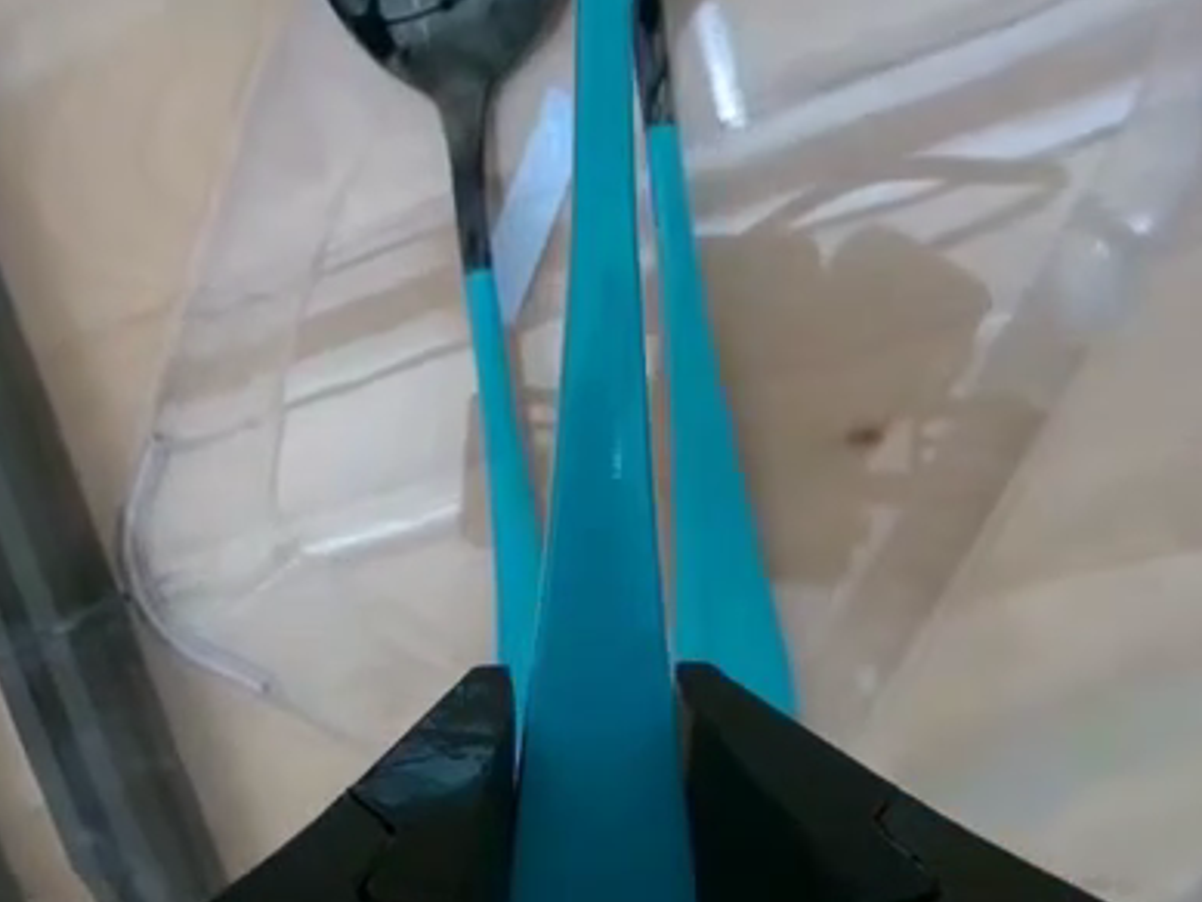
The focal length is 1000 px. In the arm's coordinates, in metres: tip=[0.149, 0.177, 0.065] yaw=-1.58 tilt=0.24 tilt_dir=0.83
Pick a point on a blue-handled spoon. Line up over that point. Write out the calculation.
Blue-handled spoon: pixel (588, 573)
Spot straight below the gripper: (573, 723)
Offset right in the picture ≈ 0.003 m
Offset up in the picture ≈ 0.019 m
Picture right, in the arm's axes = (cos(yaw), sin(yaw)) = (cos(-1.58), sin(-1.58)) = (-0.009, -1.000)
Picture up, in the arm's axes = (-sin(yaw), cos(yaw)) = (1.000, -0.009)
Move = offset right × picture right + offset up × picture up = 0.003 × (-0.009, -1.000) + 0.019 × (1.000, -0.009) = (0.019, -0.003) m
Goal = tip + move = (0.149, 0.177) + (0.019, -0.003) = (0.168, 0.174) m
Distance to move = √(0.019² + (-0.003)²) = 0.019 m
Lined up to begin with (within 0.02 m)? 0.019 < 0.02, so yes
